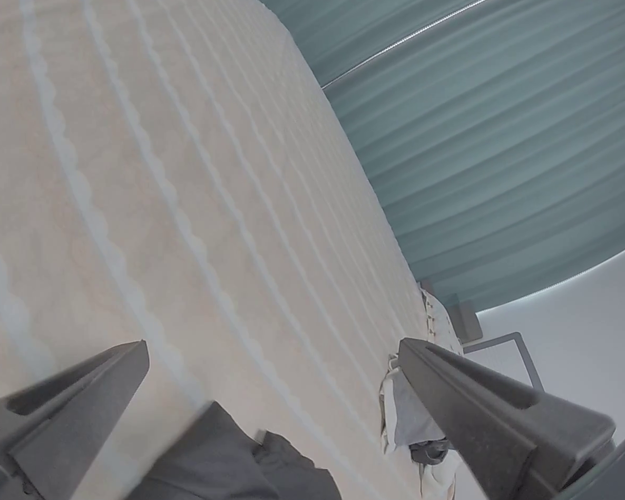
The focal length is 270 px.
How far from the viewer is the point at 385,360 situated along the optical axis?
59.9 centimetres

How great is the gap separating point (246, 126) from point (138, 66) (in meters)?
0.190

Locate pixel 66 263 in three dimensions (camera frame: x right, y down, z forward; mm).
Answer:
(-151, 14, 130)

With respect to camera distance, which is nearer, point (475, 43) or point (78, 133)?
point (78, 133)

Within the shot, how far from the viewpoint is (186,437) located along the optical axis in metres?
0.162

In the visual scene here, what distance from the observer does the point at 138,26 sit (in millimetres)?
227

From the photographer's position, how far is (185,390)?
182mm

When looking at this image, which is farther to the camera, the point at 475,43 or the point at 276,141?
the point at 475,43

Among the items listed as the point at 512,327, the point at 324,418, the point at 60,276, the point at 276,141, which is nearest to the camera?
the point at 60,276

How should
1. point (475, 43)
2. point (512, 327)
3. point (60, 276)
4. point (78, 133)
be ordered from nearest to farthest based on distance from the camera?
point (60, 276) < point (78, 133) < point (475, 43) < point (512, 327)

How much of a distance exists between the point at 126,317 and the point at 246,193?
0.215 m

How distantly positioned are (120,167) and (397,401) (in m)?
0.584

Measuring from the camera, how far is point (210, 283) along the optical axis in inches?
9.39

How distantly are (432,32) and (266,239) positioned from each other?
5.093 feet

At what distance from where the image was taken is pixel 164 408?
0.532 feet

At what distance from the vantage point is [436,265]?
5.611ft

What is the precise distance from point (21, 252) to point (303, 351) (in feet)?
0.995

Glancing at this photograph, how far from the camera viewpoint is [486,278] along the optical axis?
5.427 ft

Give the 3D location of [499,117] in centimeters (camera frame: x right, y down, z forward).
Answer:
(103.6, -67.1, 123.9)

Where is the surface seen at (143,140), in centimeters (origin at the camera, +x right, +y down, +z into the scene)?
(-15.4, -9.8, 20.7)

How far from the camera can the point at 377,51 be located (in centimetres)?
126.1

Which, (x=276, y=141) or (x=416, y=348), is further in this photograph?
(x=276, y=141)

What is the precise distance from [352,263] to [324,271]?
0.157 m
